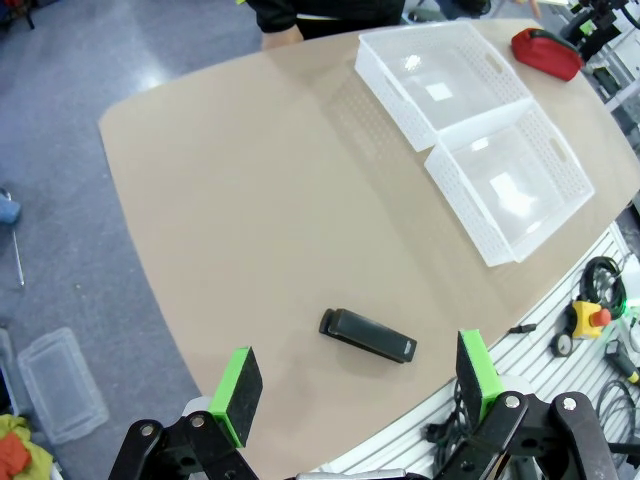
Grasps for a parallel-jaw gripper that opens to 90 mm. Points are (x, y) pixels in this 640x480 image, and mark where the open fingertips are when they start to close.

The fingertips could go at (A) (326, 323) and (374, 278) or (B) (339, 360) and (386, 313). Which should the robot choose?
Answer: B

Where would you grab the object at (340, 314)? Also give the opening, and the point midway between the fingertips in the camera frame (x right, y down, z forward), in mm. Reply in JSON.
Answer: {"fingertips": [[360, 357], [375, 318]], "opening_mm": 54, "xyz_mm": [59, 114, 439]}

